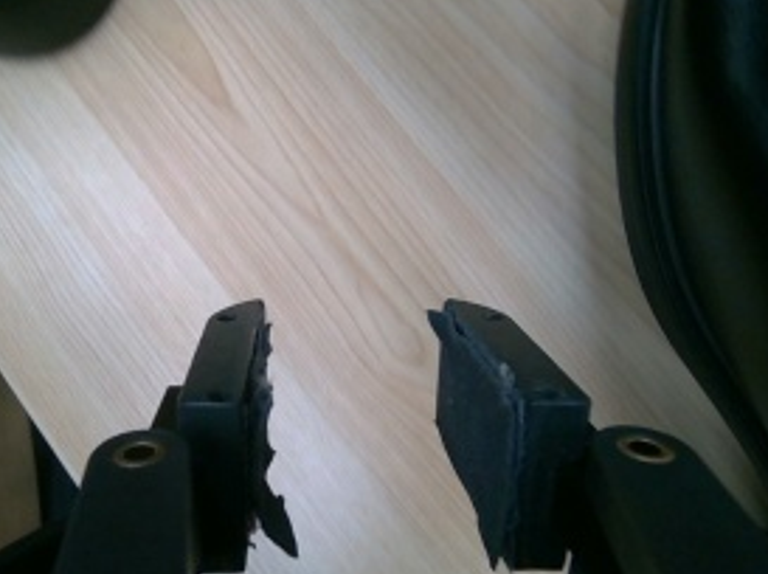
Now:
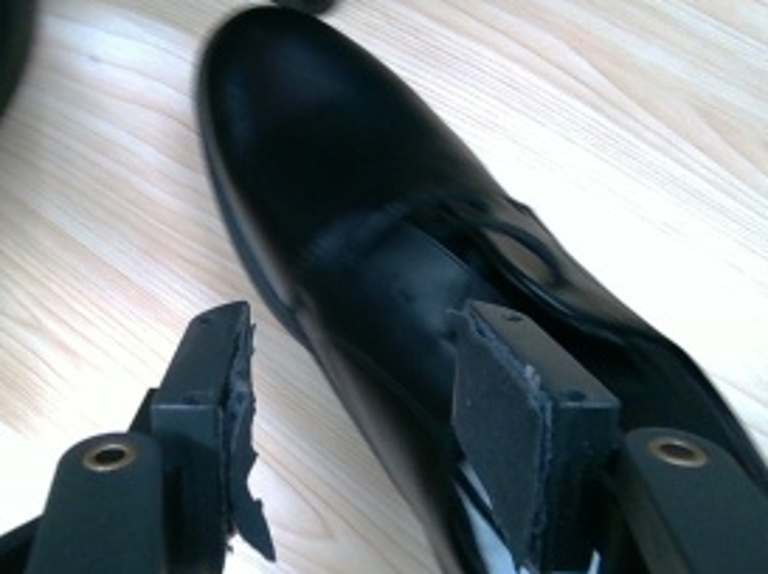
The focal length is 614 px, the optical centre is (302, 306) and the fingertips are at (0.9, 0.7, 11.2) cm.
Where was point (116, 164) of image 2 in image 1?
[469, 19]
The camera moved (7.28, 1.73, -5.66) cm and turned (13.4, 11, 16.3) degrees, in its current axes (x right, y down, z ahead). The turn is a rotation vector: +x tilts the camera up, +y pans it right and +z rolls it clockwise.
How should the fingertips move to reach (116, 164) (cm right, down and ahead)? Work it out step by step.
Match in image 1: (469, 19)
Lens distortion: small
Corrected for the turn = (469, 19) rotated by (-13.4, -11, -16.3) degrees = (281, 167)
Disparity in x = 281 − 116 = 165 px
Pixels from centre = 281 − 302 = -21 px
Depth = (focal length × move right − pixels from centre × move ahead) / disparity = (614 × 7.28 − (-21) × (-5.66)) / 165 = (4469.92 − 118.86) / 165 = 4351.06 / 165 = 26.4 cm
Right of the camera = (x − centre x) × depth / focal length = (116 − 302) × 26.4 / 614 = -8.0 cm
Down from the camera = (y − centre y) × depth / focal length = (164 − 306) × 26.4 / 614 = -6.1 cm
Offset = (right, down, depth) − fingertips = (-8.0, -6.1, 26.4) − (0.9, 0.7, 11.2) = (-8.9, -6.8, 15.2) cm
If I closed now, would that point be between the fingertips? no
